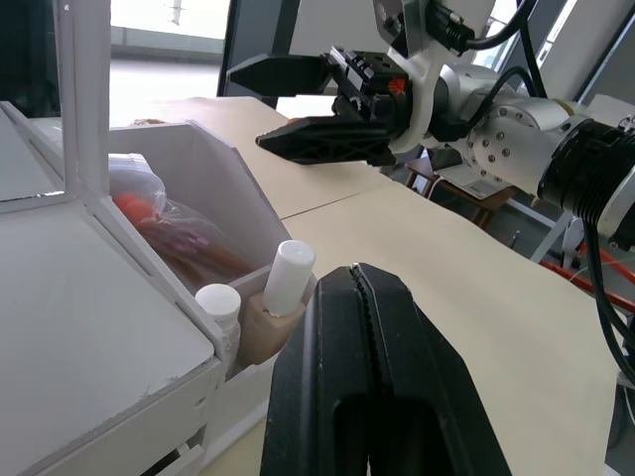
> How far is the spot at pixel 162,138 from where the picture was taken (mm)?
276 millimetres.
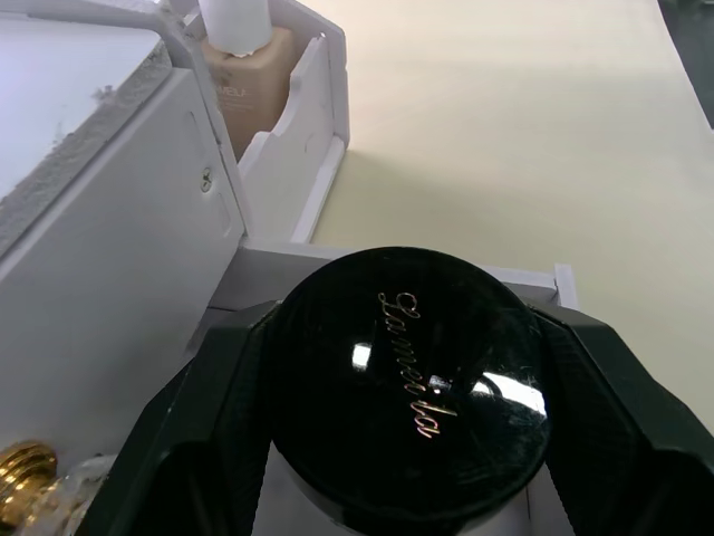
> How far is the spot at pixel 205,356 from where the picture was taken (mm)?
70 millimetres.
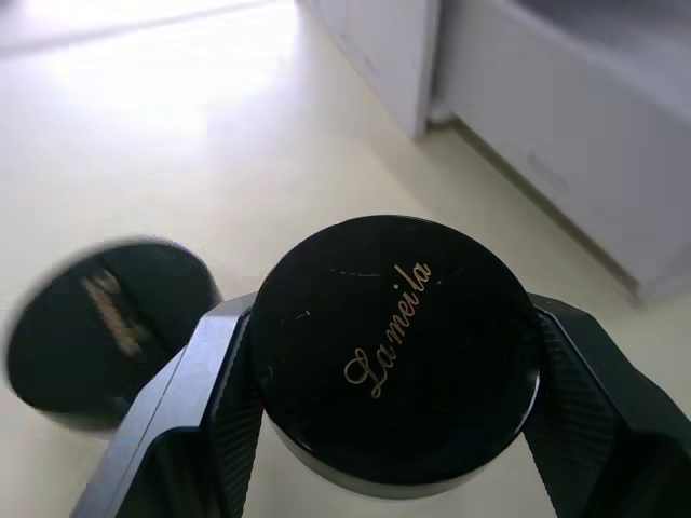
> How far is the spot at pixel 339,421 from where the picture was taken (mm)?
65 millimetres.
